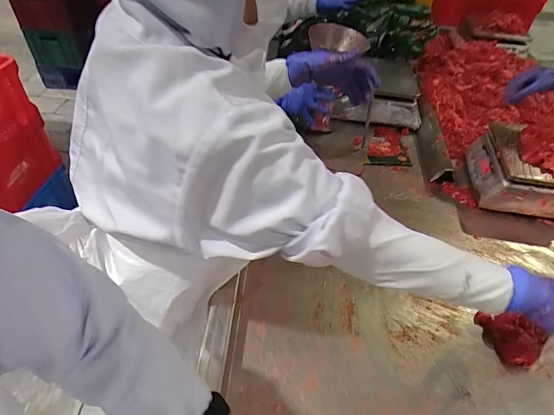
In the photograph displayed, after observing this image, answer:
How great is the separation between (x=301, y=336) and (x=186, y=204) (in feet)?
1.018

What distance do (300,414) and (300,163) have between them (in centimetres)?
36.1

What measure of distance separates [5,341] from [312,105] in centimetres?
84.9

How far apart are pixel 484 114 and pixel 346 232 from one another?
885 mm

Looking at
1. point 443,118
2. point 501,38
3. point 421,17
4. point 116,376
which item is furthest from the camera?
point 501,38

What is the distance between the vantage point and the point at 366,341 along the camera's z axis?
59.4cm

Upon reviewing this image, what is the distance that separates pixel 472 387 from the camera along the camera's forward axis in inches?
22.00

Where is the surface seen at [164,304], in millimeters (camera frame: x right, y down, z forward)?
(-169, 147, 556)

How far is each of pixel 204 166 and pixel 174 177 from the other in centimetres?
4.2

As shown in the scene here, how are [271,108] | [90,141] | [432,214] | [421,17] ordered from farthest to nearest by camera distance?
[421,17] → [432,214] → [90,141] → [271,108]

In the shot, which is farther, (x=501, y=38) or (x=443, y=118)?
(x=501, y=38)

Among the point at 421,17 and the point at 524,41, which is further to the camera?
the point at 524,41

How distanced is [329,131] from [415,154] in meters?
0.238

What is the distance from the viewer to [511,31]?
4.402ft

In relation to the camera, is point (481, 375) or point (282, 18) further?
point (481, 375)

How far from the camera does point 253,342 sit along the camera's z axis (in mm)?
564

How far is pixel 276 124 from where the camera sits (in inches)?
14.86

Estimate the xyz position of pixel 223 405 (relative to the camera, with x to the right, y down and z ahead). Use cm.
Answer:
(-5.9, 22.0, 40.4)

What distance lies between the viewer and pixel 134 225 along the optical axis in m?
0.451

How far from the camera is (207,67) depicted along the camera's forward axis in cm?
38.0

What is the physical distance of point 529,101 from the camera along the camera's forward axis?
1035 mm

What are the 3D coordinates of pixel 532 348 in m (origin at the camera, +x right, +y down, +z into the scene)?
(0.421, 0.232, 0.584)

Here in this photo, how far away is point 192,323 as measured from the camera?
60.7 cm
